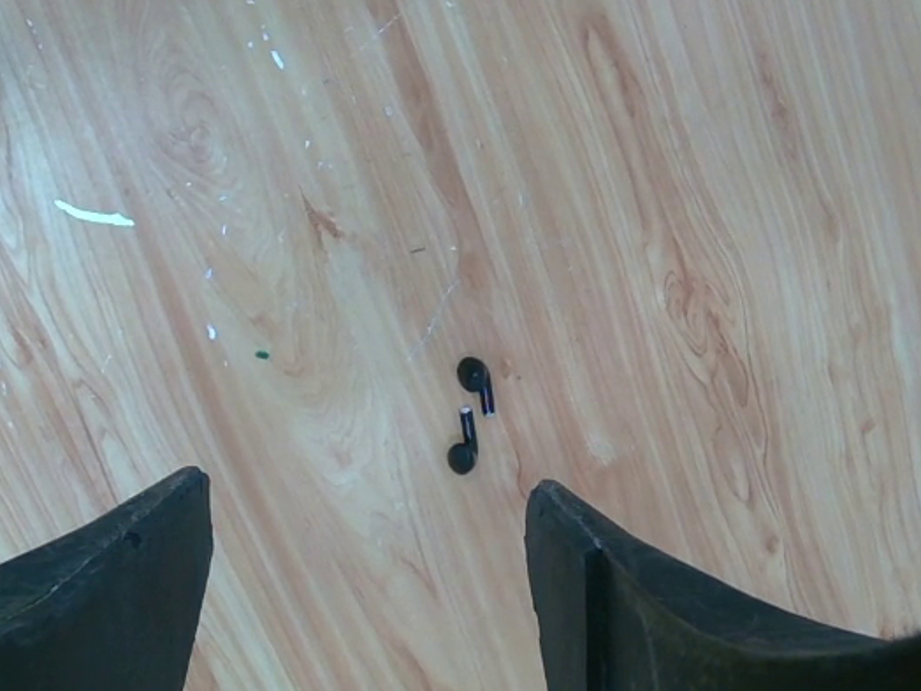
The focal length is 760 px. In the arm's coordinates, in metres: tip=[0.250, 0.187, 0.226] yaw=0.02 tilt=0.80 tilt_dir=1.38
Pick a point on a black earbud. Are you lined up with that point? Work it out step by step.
Black earbud: pixel (473, 377)
Going straight down, the gripper lands at: (295, 394)
Error right in the image ≈ 0.084 m
Error up in the image ≈ 0.007 m
Image right, in the arm's axes = (cos(yaw), sin(yaw)) = (cos(0.02), sin(0.02)) = (1.000, 0.020)
Image up, in the arm's axes = (-sin(yaw), cos(yaw)) = (-0.020, 1.000)
Move = error right × image right + error up × image up = 0.084 × (1.000, 0.020) + 0.007 × (-0.020, 1.000) = (0.084, 0.009) m
Target = tip + move = (0.250, 0.187) + (0.084, 0.009) = (0.334, 0.196) m
Distance to move = √(0.084² + 0.009²) = 0.084 m
Lined up (within 0.02 m)? 0.084 ≥ 0.02, so no
